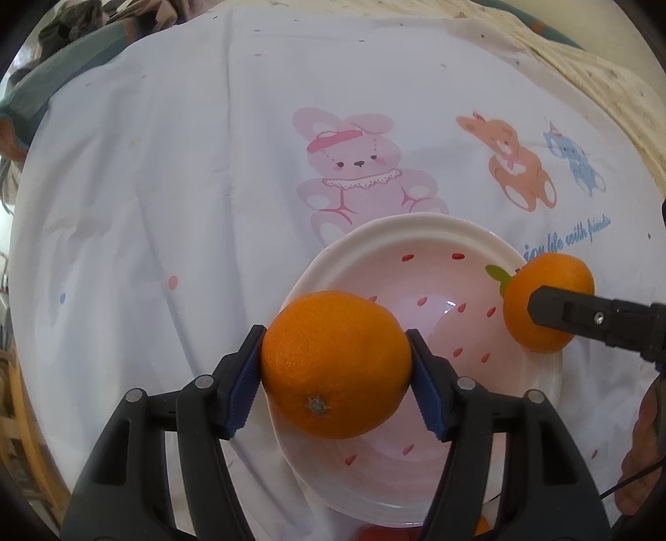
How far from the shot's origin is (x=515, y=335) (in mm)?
108

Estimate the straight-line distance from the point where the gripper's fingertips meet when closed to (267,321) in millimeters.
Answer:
41

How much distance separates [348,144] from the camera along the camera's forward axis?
0.665ft

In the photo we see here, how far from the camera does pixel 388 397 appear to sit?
0.270 ft

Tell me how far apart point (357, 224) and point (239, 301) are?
0.095 meters

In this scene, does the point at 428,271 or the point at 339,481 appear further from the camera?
the point at 428,271

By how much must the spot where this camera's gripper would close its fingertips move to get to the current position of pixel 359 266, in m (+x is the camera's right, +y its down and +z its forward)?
(0.016, -0.035, 0.023)

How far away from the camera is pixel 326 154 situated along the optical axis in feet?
0.649

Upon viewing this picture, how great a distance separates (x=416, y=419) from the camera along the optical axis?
133mm

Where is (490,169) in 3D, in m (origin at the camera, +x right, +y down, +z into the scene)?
(0.147, -0.092, 0.196)

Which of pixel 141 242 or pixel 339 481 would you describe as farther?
pixel 141 242

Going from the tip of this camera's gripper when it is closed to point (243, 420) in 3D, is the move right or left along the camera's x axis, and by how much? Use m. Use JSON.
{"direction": "left", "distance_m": 0.030}

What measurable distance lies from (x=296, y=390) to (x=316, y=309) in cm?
3.0

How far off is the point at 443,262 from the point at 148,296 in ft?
0.663

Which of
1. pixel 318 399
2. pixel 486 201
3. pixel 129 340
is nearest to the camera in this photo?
pixel 318 399

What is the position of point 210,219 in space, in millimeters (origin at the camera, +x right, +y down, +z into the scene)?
(-87, -34, 164)

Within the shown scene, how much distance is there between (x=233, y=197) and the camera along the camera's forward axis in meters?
0.171

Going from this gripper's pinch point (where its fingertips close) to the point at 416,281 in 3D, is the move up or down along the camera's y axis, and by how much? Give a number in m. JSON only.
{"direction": "up", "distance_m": 0.026}

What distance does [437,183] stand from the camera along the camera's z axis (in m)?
0.191

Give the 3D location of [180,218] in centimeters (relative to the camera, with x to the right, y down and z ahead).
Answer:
(-11.3, -3.6, 16.3)

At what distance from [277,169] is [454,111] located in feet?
0.687

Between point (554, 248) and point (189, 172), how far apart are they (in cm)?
32.8

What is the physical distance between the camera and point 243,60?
9.17 inches

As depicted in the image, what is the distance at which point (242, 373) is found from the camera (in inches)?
3.09

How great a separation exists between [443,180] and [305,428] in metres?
0.200

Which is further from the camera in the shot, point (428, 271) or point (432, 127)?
point (432, 127)

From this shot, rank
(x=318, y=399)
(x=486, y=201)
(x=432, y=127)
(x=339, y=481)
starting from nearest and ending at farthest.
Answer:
(x=318, y=399) → (x=339, y=481) → (x=486, y=201) → (x=432, y=127)
